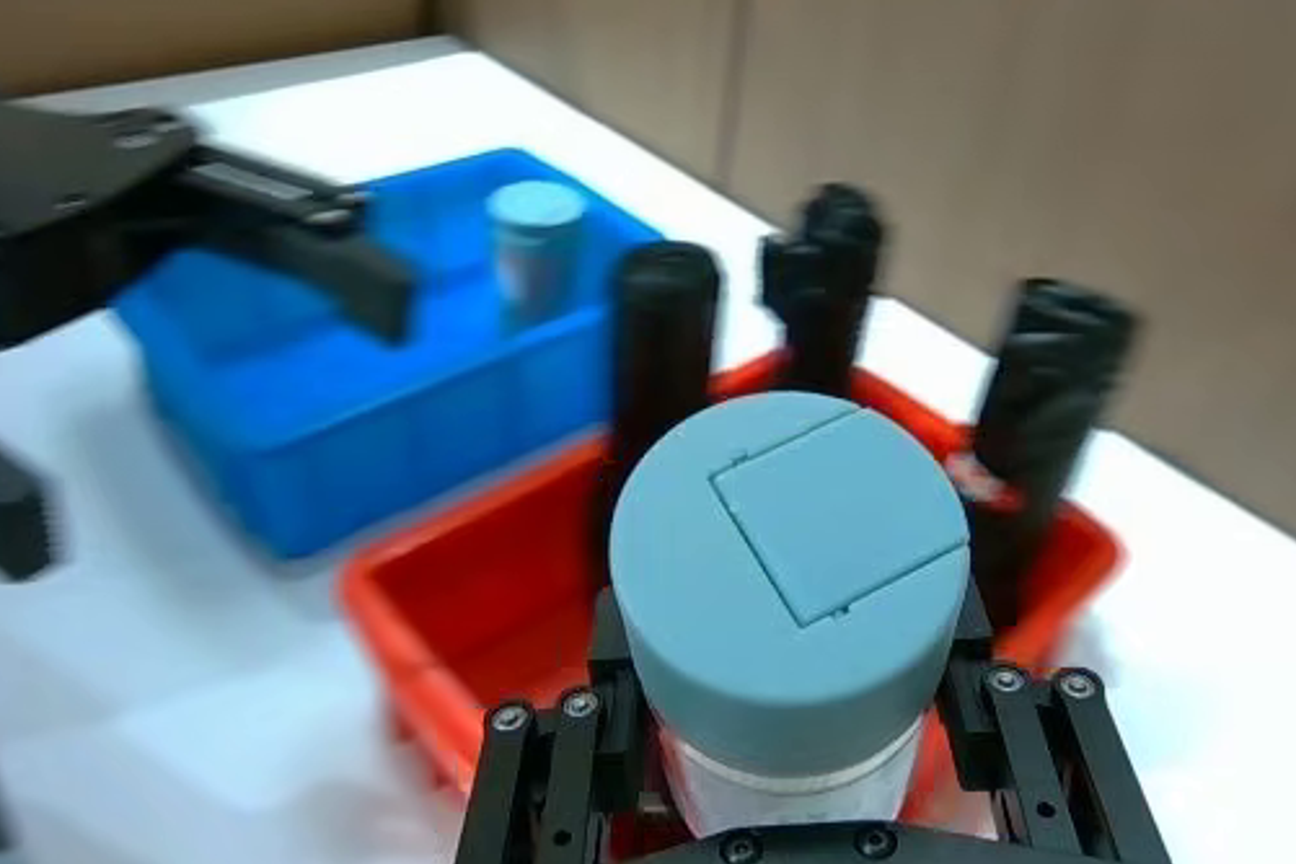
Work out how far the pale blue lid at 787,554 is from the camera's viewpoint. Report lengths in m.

Maybe 0.128 meters.

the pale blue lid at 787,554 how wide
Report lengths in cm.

The pale blue lid at 787,554: about 4.3 centimeters.

